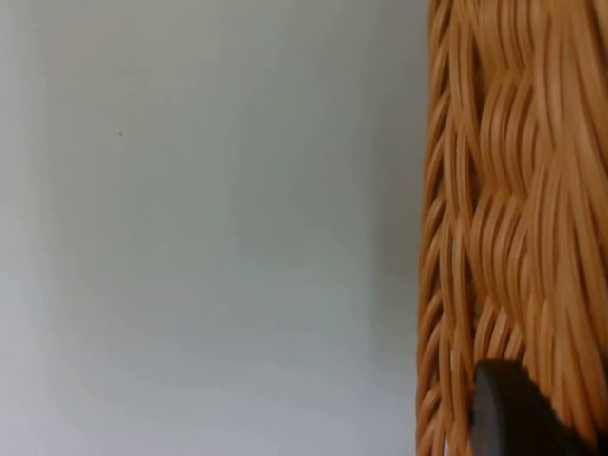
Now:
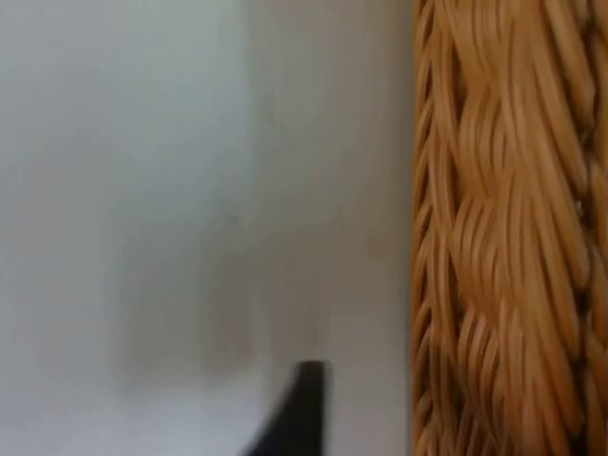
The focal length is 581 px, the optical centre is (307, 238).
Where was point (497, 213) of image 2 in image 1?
moved
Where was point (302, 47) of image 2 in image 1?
out of view
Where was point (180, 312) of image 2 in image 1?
out of view
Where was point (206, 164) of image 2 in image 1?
out of view
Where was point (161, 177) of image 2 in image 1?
out of view
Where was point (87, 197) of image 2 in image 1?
out of view
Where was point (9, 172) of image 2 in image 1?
out of view
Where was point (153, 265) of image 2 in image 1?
out of view
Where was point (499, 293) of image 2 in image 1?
moved
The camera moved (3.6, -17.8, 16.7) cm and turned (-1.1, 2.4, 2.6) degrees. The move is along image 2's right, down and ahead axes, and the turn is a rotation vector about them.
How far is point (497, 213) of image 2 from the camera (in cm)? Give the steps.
Match in image 1: it moved, so can't triangulate
Depth ≈ 11.1 cm
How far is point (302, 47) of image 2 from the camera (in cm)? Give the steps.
Match in image 1: out of view, so can't triangulate
Depth ≈ 14.5 cm
